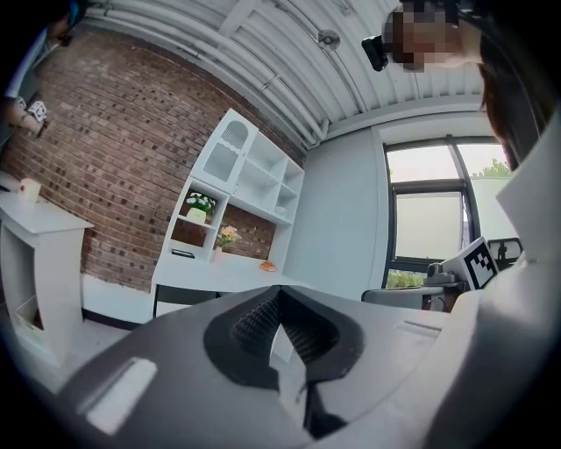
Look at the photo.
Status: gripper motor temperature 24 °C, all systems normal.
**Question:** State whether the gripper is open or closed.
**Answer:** The gripper's fingers look closed or nearly closed.

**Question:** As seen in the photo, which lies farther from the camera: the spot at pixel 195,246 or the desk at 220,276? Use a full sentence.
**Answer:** Between the desk at 220,276 and the spot at pixel 195,246, the one that lies farther from the camera is the spot at pixel 195,246.

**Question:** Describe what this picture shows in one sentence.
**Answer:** A tilted fisheye view from a gripper shows a room with a brick wall, white shelves holding flowers, a large window, an exposed white ceiling, and people at the edges.

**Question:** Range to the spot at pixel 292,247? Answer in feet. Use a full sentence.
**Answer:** The distance between the lens and the spot at pixel 292,247 is 5.3 feet.

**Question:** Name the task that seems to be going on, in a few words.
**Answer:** Possibly handling a white item

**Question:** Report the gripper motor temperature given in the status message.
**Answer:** 24 °C

